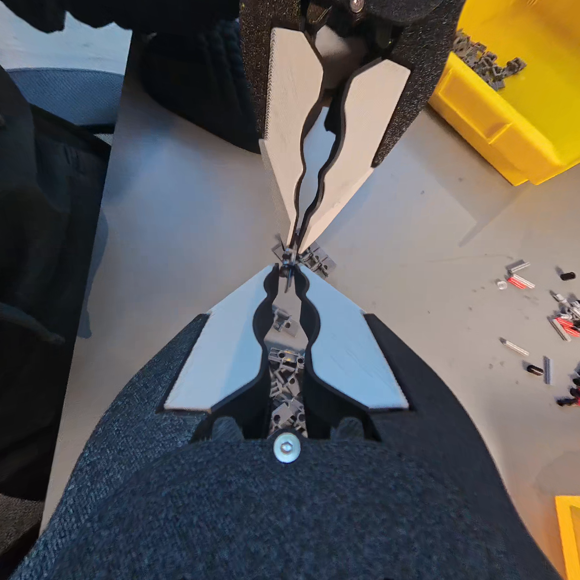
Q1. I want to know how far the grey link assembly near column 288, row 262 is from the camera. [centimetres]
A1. 15.4 centimetres

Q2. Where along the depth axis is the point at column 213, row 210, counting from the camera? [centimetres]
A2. 23.3 centimetres

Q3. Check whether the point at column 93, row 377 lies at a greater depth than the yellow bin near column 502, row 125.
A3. No

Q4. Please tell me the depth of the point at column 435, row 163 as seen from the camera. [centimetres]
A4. 27.0 centimetres

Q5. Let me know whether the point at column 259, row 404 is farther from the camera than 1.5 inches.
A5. Yes

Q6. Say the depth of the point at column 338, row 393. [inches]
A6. 2.6 inches

